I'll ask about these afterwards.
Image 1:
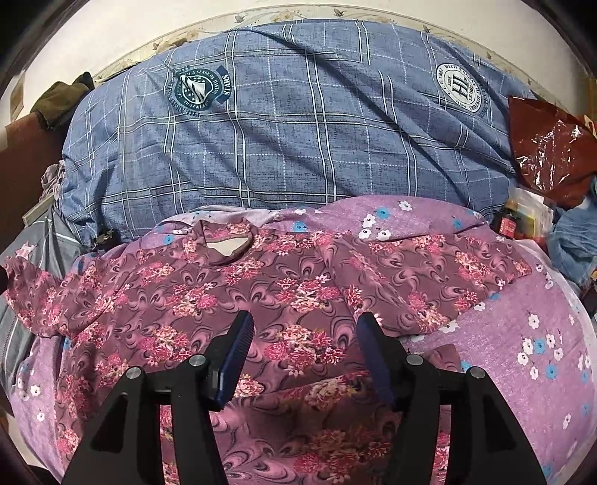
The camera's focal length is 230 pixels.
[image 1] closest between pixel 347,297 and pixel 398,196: Pixel 347,297.
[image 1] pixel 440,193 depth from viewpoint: 37.0 cm.
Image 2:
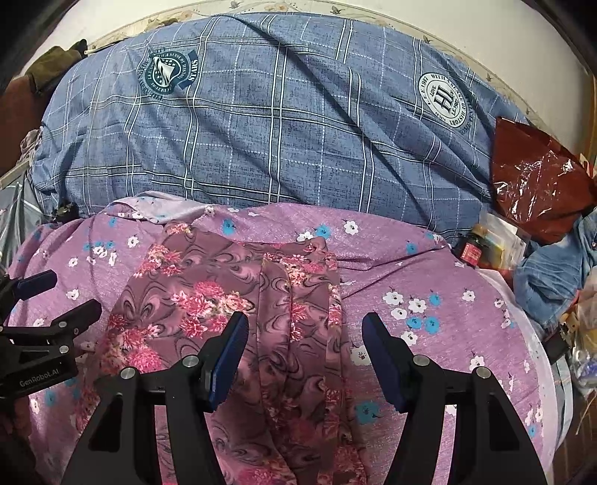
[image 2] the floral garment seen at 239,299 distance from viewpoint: 18.3 cm.
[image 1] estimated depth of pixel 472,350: 17.4 cm.
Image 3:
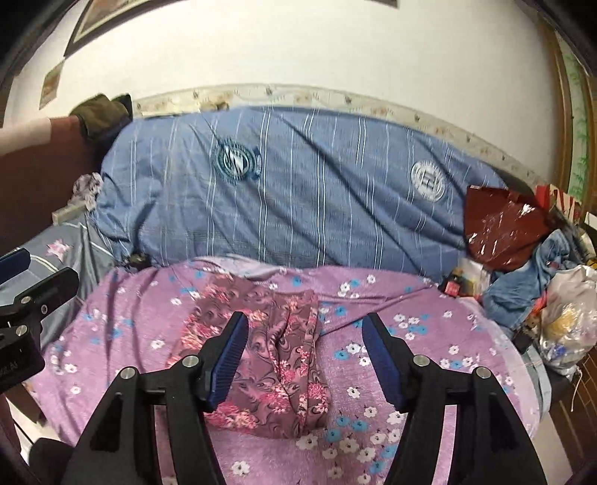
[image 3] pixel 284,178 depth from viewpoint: 55.2 cm.
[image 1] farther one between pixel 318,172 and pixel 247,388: Pixel 318,172.
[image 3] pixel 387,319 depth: 44.5 cm.
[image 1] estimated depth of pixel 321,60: 30.0 cm.
